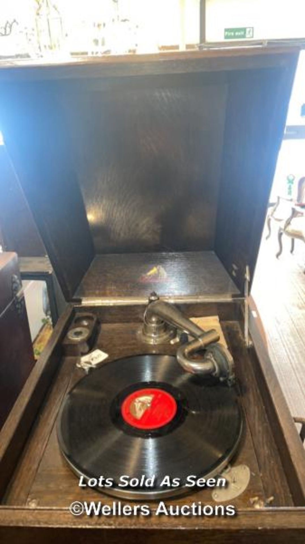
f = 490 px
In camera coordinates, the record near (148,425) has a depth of 642mm.
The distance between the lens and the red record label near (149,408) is 673mm.
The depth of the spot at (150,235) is 1001mm.
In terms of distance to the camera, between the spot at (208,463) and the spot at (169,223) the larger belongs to the spot at (169,223).
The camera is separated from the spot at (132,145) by 868mm.
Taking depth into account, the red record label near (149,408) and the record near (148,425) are 33mm apart.
